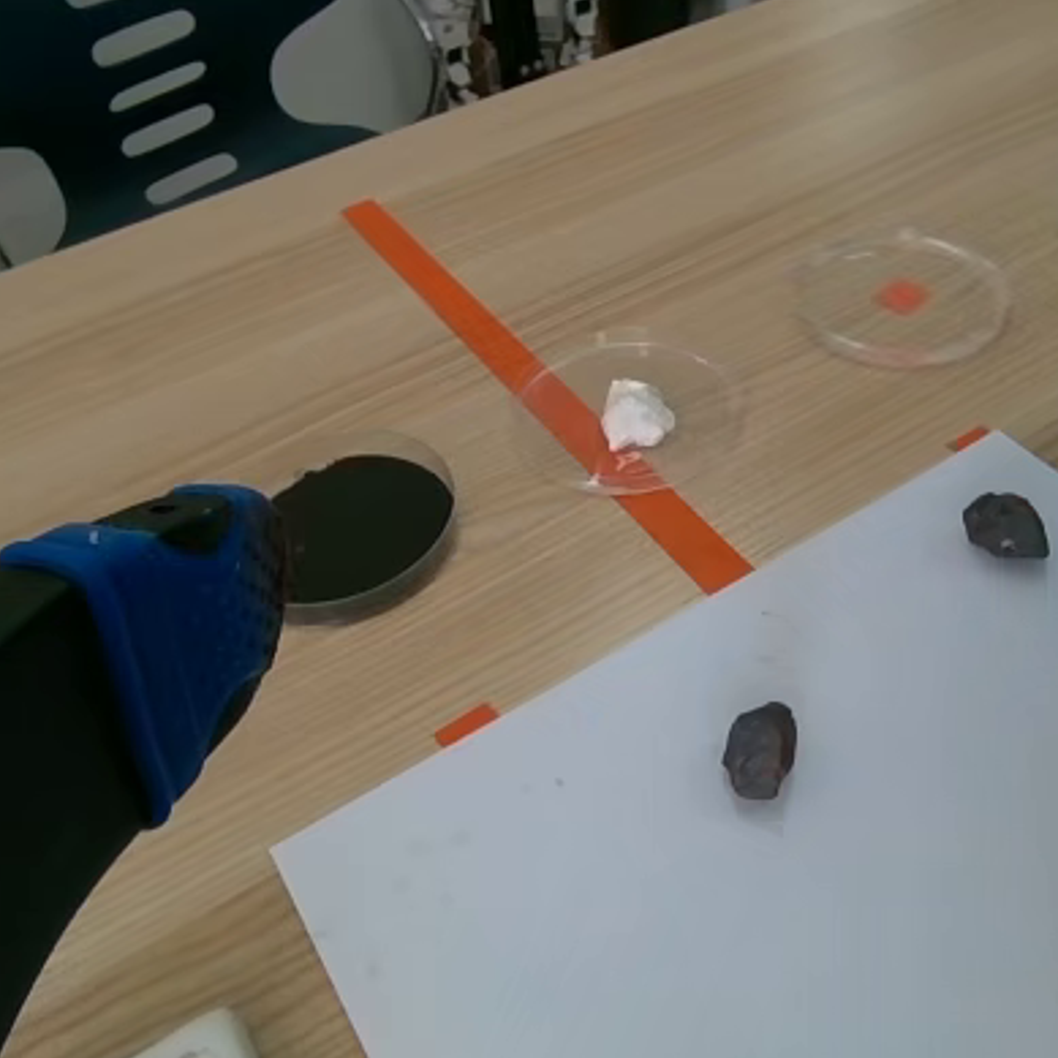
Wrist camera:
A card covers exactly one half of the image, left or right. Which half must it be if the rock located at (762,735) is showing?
left
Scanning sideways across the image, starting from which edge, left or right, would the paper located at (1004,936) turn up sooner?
right
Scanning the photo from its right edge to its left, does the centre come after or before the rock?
after
